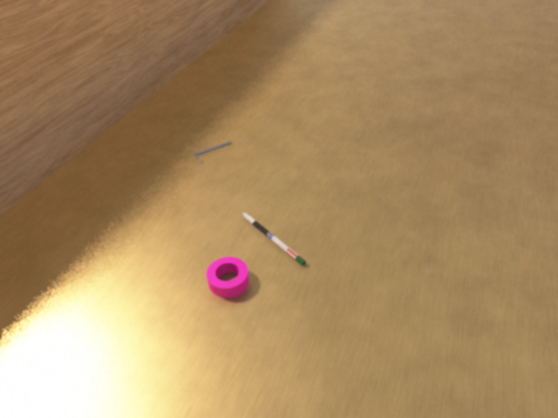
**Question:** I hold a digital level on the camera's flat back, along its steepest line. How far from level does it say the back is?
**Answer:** Approx. 49 degrees.

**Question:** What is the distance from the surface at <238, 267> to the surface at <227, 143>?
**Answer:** Approx. 33.2cm.

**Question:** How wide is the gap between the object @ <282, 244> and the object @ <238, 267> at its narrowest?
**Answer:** Approx. 6.3cm.

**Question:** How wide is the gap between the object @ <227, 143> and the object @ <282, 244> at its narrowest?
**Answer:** Approx. 16.6cm.

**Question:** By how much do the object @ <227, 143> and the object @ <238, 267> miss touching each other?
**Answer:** Approx. 26.1cm.

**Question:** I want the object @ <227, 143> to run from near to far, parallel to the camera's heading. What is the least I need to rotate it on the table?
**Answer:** Approx. 61 degrees.

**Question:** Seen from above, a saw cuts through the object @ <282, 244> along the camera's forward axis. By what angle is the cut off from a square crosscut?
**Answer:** Approx. 50 degrees.

